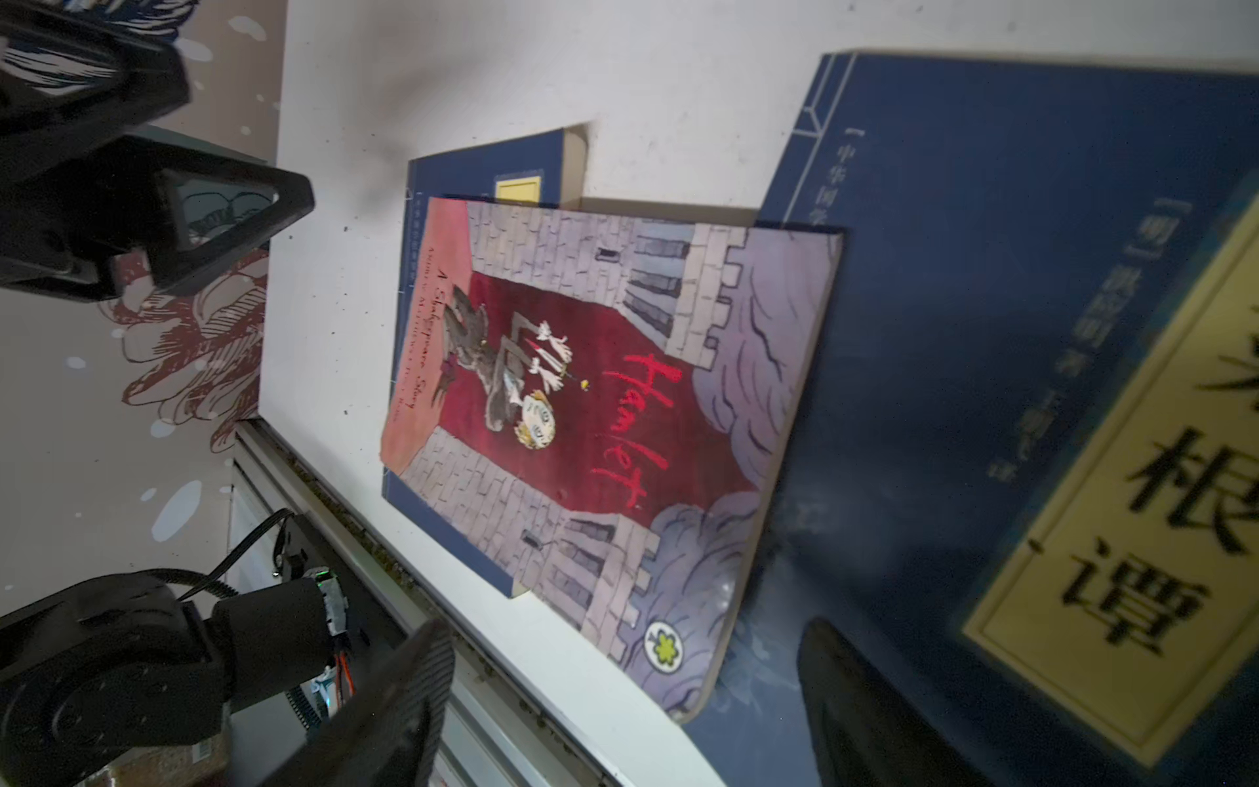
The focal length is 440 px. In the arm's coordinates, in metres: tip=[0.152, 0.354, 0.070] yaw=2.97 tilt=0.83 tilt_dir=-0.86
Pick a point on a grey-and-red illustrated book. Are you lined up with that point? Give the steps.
Grey-and-red illustrated book: at (599, 408)
Going straight down, the gripper lands at: (712, 579)
Error right in the image ≈ -0.046 m
Error up in the image ≈ 0.044 m
Image right, in the arm's axes = (cos(yaw), sin(yaw)) = (cos(2.97), sin(2.97)) = (-0.985, 0.171)
Image up, in the arm's axes = (-sin(yaw), cos(yaw)) = (-0.171, -0.985)
Move = error right × image right + error up × image up = -0.046 × (-0.985, 0.171) + 0.044 × (-0.171, -0.985) = (0.038, -0.051) m
New position = tip + move = (0.152, 0.354) + (0.038, -0.051) = (0.190, 0.303) m
Length of the move = √(0.038² + (-0.051)²) = 0.064 m
Lined up (within 0.02 m)? 0.064 ≥ 0.02, so no
